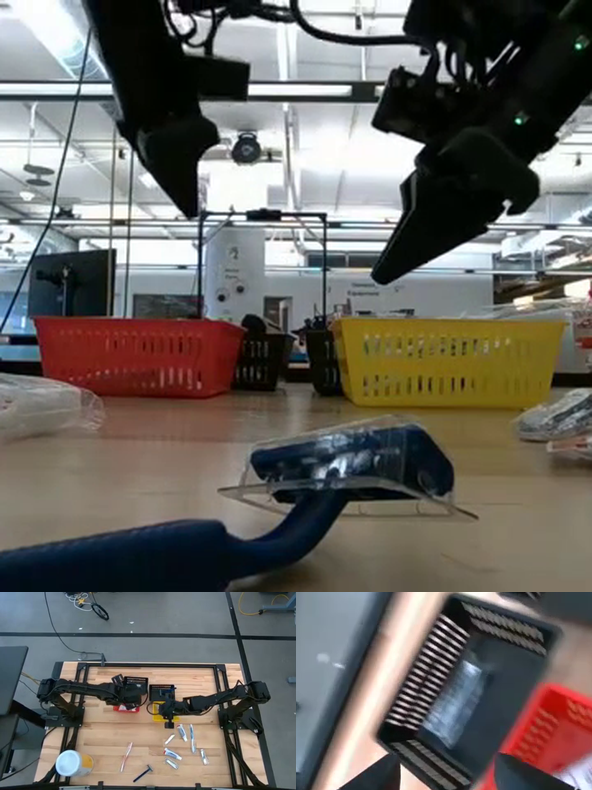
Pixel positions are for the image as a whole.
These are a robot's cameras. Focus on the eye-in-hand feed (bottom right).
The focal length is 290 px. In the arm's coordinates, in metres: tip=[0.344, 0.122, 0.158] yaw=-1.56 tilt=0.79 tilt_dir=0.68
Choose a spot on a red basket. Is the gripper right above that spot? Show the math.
Red basket: at (583, 769)
Spot straight below the gripper: (541, 781)
Offset right in the picture ≈ 0.033 m
Offset up in the picture ≈ 0.008 m
Picture right, in the arm's axes = (cos(yaw), sin(yaw)) = (cos(-1.56), sin(-1.56)) = (0.011, -1.000)
Picture up, in the arm's axes = (-sin(yaw), cos(yaw)) = (1.000, 0.011)
Move = offset right · picture right + offset up · picture up = 0.033 · (0.011, -1.000) + 0.008 · (1.000, 0.011) = (0.008, -0.033) m
Goal = tip + move = (0.344, 0.122) + (0.008, -0.033) = (0.352, 0.089) m
Length of the move = √(0.008² + (-0.033)²) = 0.034 m
Lined up (within 0.02 m)? 0.034 ≥ 0.02, so no
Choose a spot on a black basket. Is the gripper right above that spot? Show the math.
Black basket: at (466, 696)
Spot straight below the gripper: (541, 781)
Offset right in the picture ≈ -0.060 m
Offset up in the picture ≈ 0.082 m
Picture right, in the arm's axes = (cos(yaw), sin(yaw)) = (cos(-1.56), sin(-1.56)) = (0.011, -1.000)
Picture up, in the arm's axes = (-sin(yaw), cos(yaw)) = (1.000, 0.011)
Move = offset right · picture right + offset up · picture up = -0.060 · (0.011, -1.000) + 0.082 · (1.000, 0.011) = (0.081, 0.061) m
Goal = tip + move = (0.344, 0.122) + (0.081, 0.061) = (0.425, 0.183) m
Length of the move = √(0.081² + 0.061²) = 0.101 m
Lined up (within 0.02 m)? 0.101 ≥ 0.02, so no
